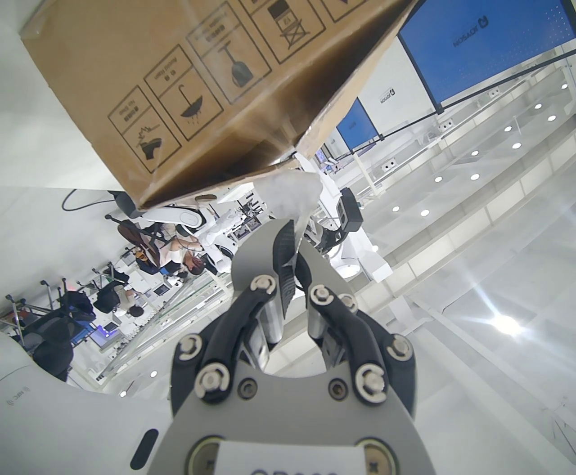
I'd like the distance from the camera to the point at column 268, row 306. [cm] Spell it out. Answer: nine centimetres
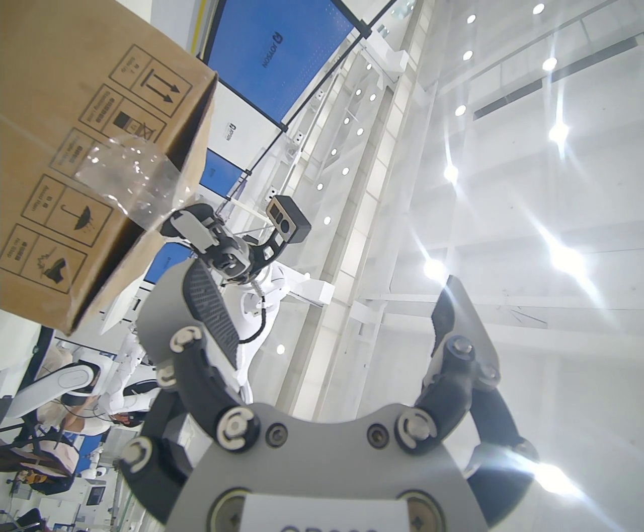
I'd like the distance from the camera to the point at column 365, row 495. [cm] Spell it out. Answer: five centimetres
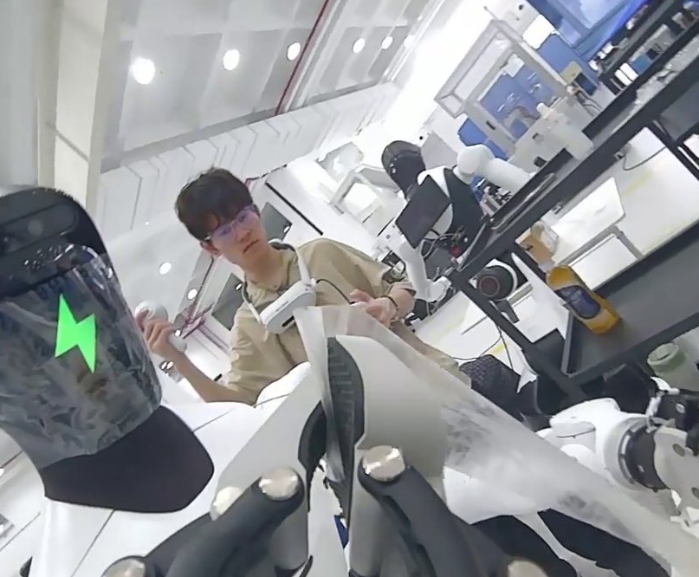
I'd like the distance from the camera to the point at column 2, row 201. [cm] Spell it out. Answer: thirty centimetres
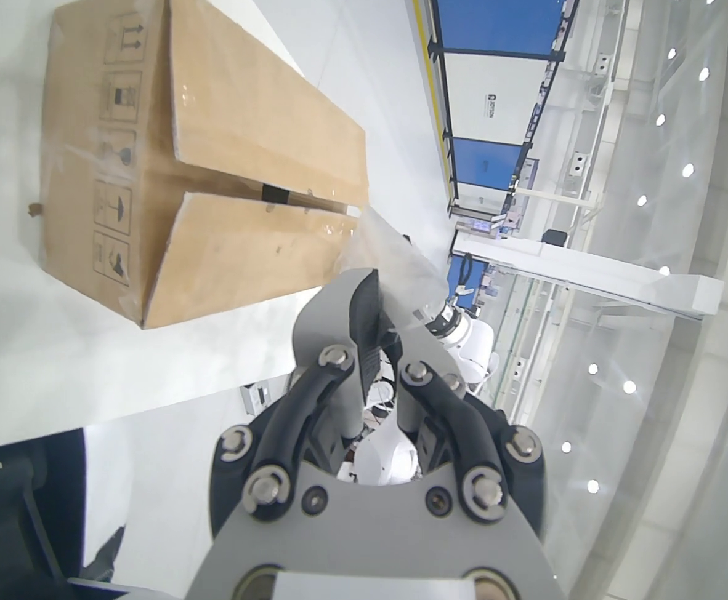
I'd like the distance from the camera to the point at column 477, row 260. [cm] Spell it out. Answer: six hundred eighty centimetres
